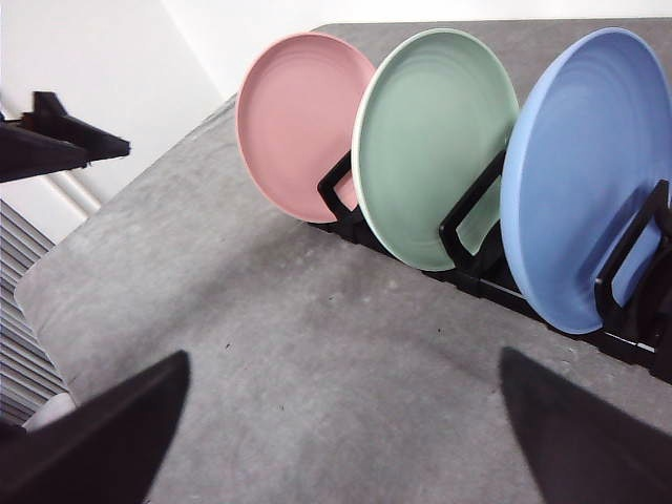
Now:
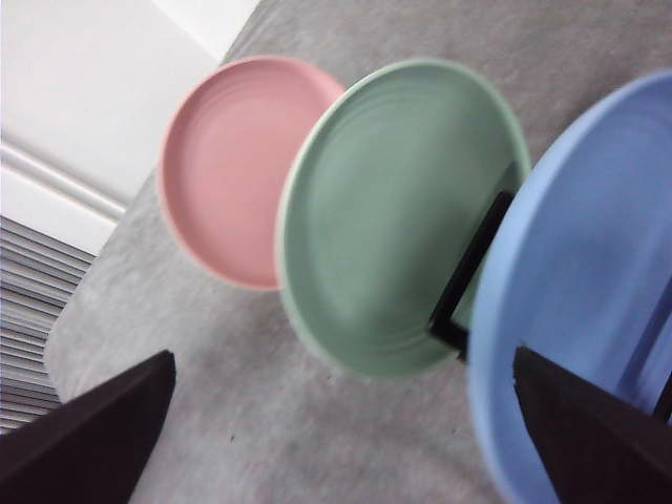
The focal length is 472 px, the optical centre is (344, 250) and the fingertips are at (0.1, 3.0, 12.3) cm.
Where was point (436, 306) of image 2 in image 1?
[448, 214]
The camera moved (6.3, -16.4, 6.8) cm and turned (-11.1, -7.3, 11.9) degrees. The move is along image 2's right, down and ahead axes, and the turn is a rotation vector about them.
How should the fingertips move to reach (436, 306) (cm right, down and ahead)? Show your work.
In image 1: (448, 214)
Lens distortion: small
Corrected for the turn = (448, 214) rotated by (11.1, 7.3, -11.9) degrees = (498, 88)
Disparity in y = 88 − 306 = -218 px
Pixels from centre = 88 − 250 = -162 px
Depth = (focal length × move down − pixels from centre × move ahead) ÷ disparity = (472 × (-16.4) − (-162) × 6.8) ÷ (-218) = (-7740.8 − (-1101.6)) ÷ (-218) = -6639.2 ÷ (-218) = 30.5 cm
Right of the camera = (x − centre x) × depth ÷ focal length = (436 − 344) × 30.5 ÷ 472 = 5.9 cm
Down from the camera = (y − centre y) × depth ÷ focal length = (306 − 250) × 30.5 ÷ 472 = 3.6 cm
Offset = (right, down, depth) − fingertips = (5.9, 3.6, 30.5) − (0.1, 3.0, 12.3) = (5.8, 0.6, 18.2) cm
Between the fingers? no
